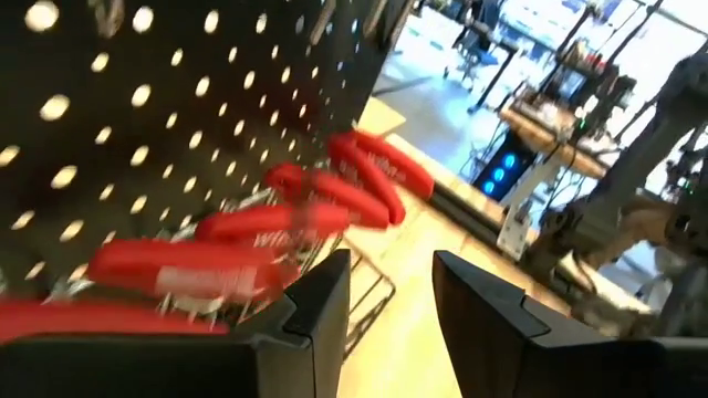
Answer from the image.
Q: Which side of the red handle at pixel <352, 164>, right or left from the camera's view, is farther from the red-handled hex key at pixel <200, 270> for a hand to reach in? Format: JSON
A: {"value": "right"}
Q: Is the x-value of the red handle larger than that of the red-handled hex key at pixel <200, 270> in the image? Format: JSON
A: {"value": "yes"}
